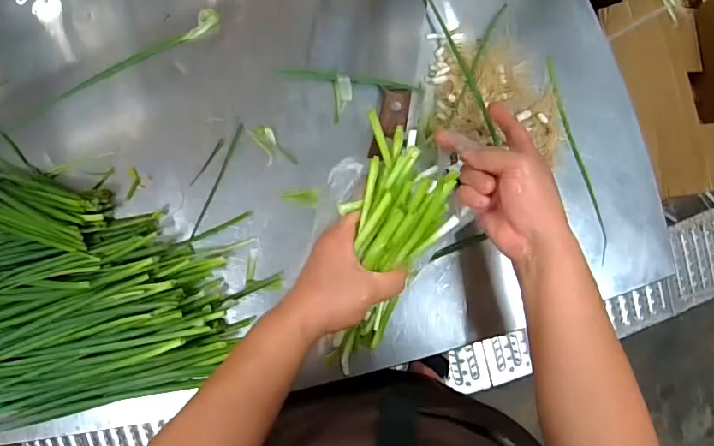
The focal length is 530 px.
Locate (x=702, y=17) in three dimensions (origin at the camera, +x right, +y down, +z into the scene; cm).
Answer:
(91.7, -54.4, 108.9)

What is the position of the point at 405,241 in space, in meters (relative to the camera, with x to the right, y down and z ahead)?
(0.038, 0.014, 0.417)

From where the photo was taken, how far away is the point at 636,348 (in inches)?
51.57

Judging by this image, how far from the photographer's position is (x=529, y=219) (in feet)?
1.242

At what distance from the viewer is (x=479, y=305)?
519 millimetres

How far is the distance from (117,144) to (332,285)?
297mm

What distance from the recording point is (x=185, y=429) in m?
0.356

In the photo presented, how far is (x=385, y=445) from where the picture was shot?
1.229 feet

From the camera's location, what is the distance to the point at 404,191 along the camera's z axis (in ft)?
1.347

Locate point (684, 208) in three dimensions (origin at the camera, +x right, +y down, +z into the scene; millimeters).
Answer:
(959, -59, 1330)

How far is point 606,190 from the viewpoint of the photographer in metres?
0.525

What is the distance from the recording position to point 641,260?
52.1 cm

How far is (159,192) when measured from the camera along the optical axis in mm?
529
